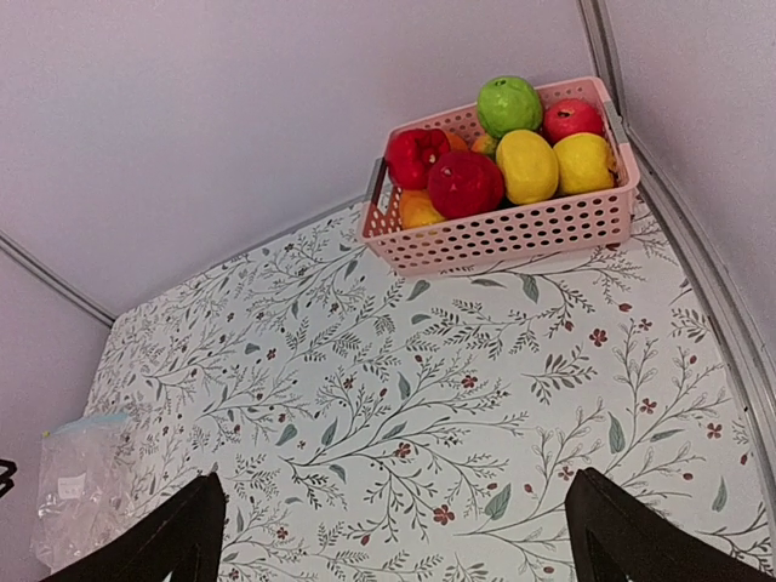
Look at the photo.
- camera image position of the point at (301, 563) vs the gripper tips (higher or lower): lower
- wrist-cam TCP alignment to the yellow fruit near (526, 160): right: 12.9 cm / up: 4.3 cm
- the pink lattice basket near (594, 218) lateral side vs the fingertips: right
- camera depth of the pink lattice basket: 35.0 cm
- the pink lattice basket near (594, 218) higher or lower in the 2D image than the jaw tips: higher
